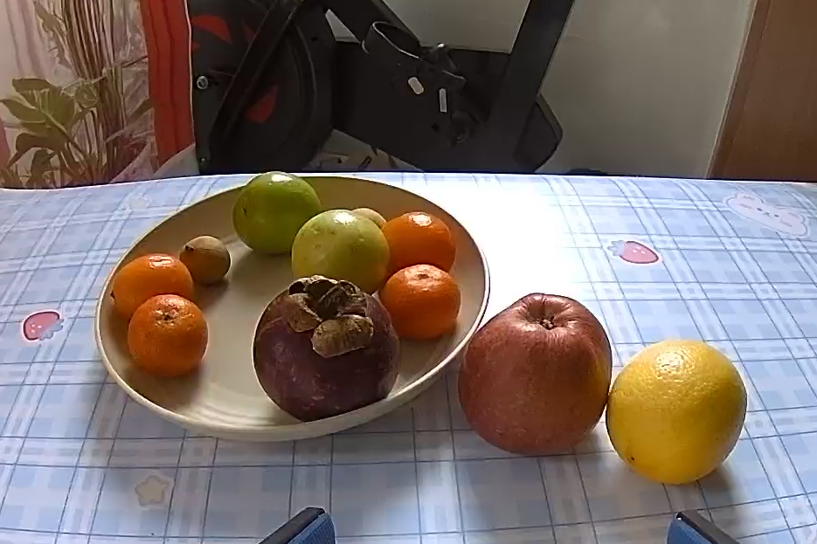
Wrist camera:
Q: Say how far the red apple at (534, 378) is from the exercise bike at (276, 83). A rough figure will do.
A: 104 centimeters
Q: Tell me if the lemon at (675, 418) would slide into a 8 centimeters opening without touching the sides.
A: yes
Q: More than 2 centimeters wide: is that true of the red apple at (534, 378)?
A: yes
Q: Which object has the greater depth, the exercise bike at (276, 83) or the lemon at (675, 418)?
A: the exercise bike
Q: Say the depth of the red apple at (534, 378). A rough figure will do.
A: 23 centimeters
